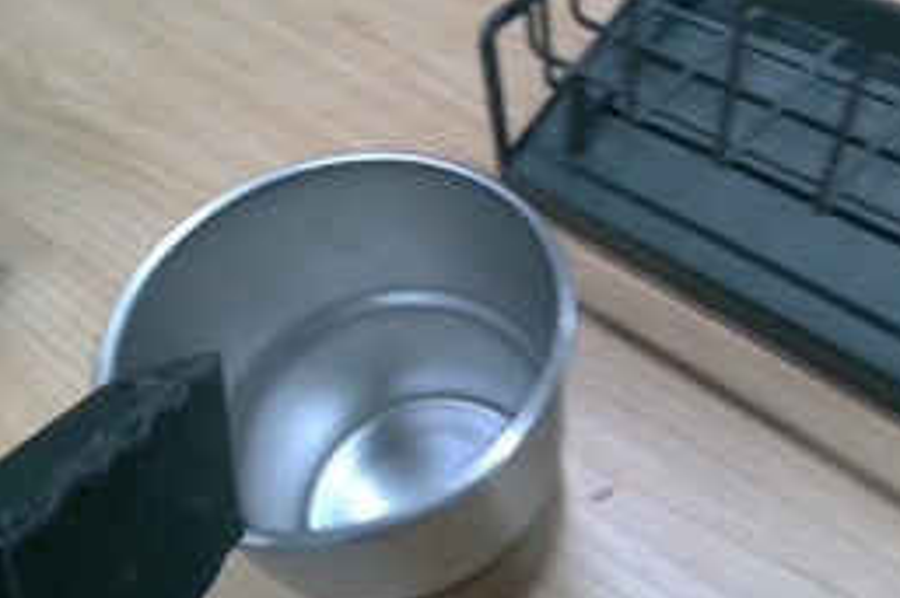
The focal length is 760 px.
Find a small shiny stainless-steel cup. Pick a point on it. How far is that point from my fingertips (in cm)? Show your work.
Where the fingertips would meet: at (601, 372), depth: about 11.2 cm
Small shiny stainless-steel cup: at (369, 285), depth: about 17.1 cm
Ahead = object depth - fingertip depth = 17.1 - 11.2 = 5.9 cm
Right of the fingertips: about -4.7 cm
Down from the fingertips: about -1.6 cm
Distance = sqrt(ahead^2 + right^2 + down^2) = sqrt(5.9^2 + (-4.7)^2 + (-1.6)^2) = 7.7 cm
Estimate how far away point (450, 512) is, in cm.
11.0
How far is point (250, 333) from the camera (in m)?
0.161
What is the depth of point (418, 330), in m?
0.184
